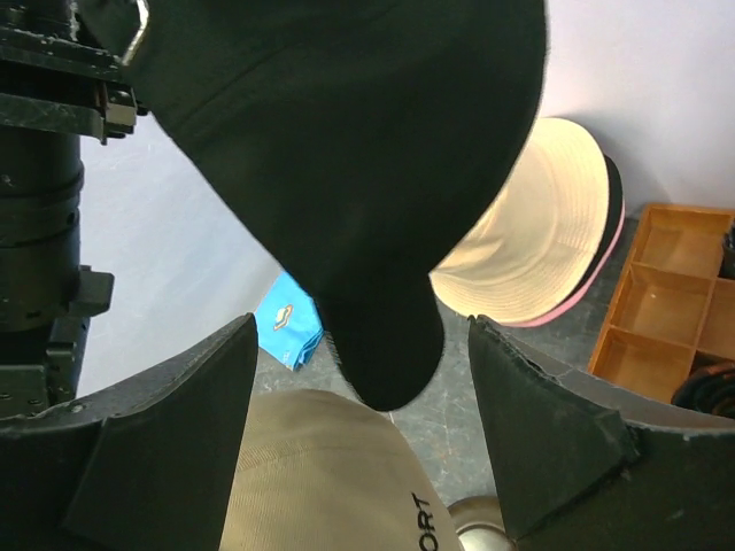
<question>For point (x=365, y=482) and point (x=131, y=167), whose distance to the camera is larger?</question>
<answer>Point (x=131, y=167)</answer>
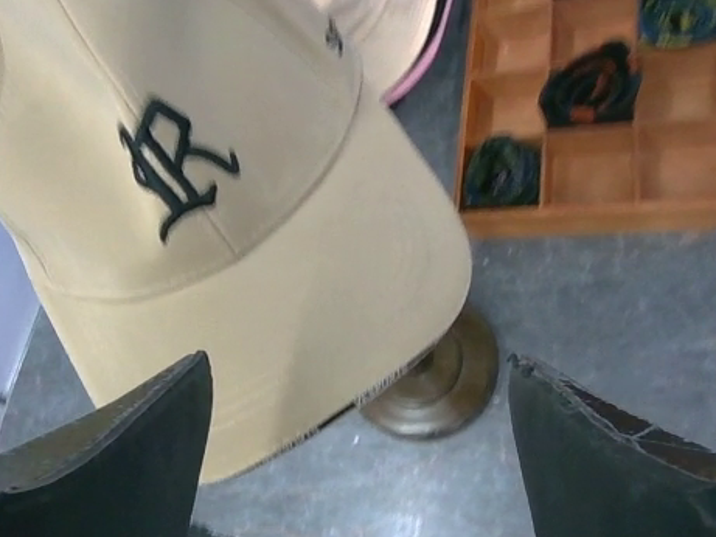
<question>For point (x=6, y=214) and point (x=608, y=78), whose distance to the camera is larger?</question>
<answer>Point (x=608, y=78)</answer>
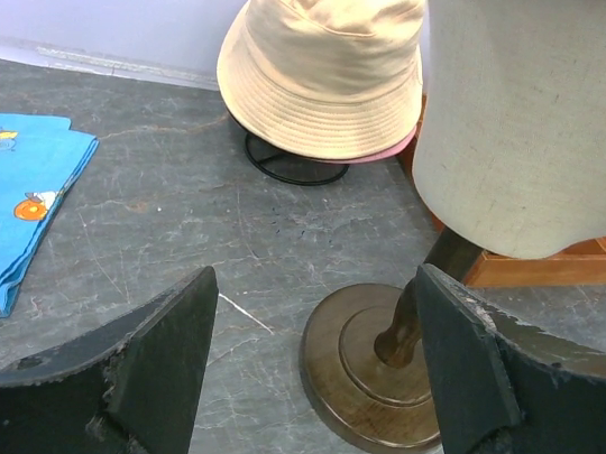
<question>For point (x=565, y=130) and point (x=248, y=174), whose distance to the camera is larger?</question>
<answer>Point (x=248, y=174)</answer>
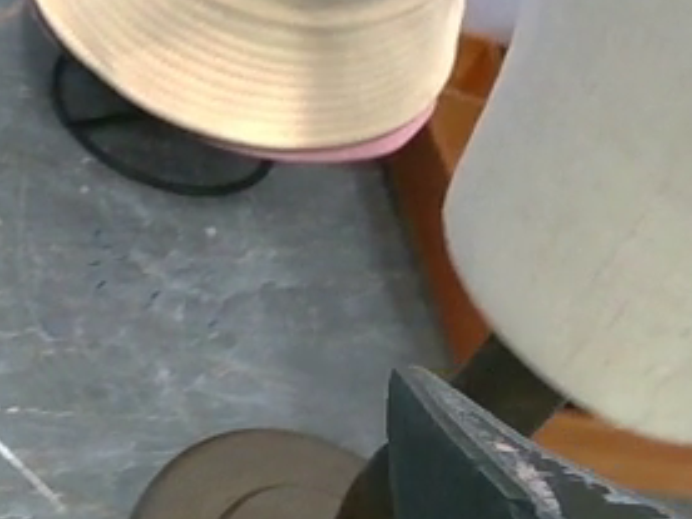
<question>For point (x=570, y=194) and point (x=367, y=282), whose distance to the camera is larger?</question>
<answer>Point (x=367, y=282)</answer>
